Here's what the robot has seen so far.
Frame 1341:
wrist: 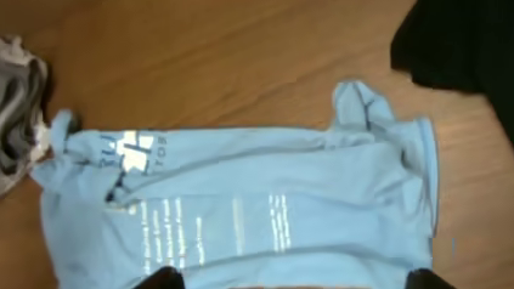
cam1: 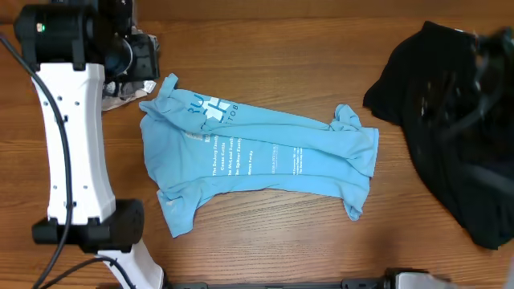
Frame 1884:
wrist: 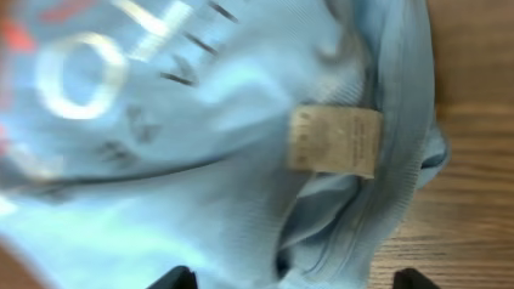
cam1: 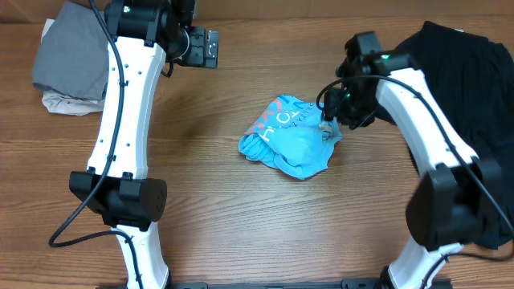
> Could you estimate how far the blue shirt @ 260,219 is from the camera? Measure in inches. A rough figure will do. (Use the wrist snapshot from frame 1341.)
The distance between the camera and the blue shirt @ 260,219 comes out to 21 inches.
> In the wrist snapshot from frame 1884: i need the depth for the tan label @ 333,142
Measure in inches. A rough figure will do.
The distance from the camera to the tan label @ 333,142 is 6 inches.
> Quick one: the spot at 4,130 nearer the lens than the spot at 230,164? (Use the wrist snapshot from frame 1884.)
No.
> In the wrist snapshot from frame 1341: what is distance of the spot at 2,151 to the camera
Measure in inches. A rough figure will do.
The spot at 2,151 appears at a camera distance of 27 inches.
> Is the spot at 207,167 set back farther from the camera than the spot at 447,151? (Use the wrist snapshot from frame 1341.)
Yes.
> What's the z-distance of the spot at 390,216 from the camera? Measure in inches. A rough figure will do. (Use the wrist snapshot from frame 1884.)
Along the camera's viewing axis, the spot at 390,216 is 6 inches out.
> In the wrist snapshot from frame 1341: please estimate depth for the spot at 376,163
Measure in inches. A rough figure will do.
Relative to the camera, the spot at 376,163 sits at a depth of 19 inches.
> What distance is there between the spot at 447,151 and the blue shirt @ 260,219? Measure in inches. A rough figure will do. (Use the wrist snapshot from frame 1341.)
The distance separating the spot at 447,151 and the blue shirt @ 260,219 is roughly 10 inches.
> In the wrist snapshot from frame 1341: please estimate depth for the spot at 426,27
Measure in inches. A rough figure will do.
The range from the camera to the spot at 426,27 is 18 inches.
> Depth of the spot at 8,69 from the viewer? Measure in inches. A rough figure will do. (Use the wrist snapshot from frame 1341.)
The range from the camera to the spot at 8,69 is 27 inches.
